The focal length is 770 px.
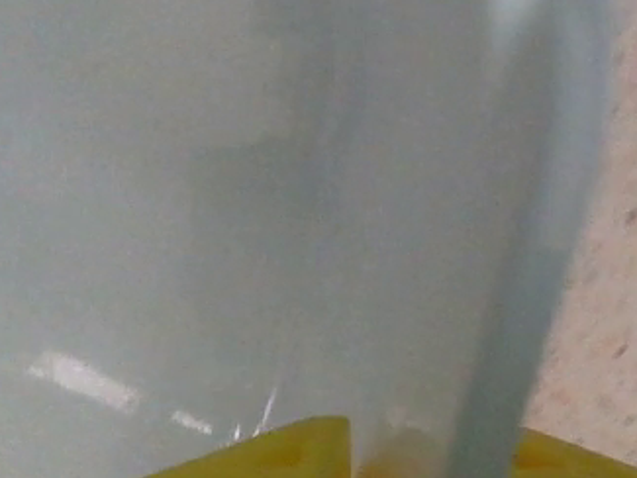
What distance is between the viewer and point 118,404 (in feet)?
0.45

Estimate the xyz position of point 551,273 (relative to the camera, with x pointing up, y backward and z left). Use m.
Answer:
(-0.006, -0.121, -0.038)

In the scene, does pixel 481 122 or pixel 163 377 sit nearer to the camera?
pixel 481 122

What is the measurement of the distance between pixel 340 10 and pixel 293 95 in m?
0.01

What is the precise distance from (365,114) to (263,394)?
0.168ft

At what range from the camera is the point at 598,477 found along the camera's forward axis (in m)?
0.07

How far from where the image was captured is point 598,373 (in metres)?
0.13

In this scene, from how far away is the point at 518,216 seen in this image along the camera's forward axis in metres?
0.12

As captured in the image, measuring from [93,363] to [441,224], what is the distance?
64mm

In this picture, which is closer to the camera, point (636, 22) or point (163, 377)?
point (636, 22)

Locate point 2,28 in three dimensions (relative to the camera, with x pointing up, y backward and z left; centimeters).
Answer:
(3.3, -12.0, 4.9)

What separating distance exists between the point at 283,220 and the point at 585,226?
5.0cm

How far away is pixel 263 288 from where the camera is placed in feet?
0.42

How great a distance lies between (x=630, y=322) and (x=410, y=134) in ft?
0.17

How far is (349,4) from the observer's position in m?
0.12

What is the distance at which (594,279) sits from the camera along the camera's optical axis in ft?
0.42

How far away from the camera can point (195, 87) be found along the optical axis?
4.79 inches

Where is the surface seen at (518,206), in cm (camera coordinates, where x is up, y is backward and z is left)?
(0.5, -11.9, -3.2)

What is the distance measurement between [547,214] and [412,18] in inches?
1.48

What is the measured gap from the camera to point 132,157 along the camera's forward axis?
125 mm
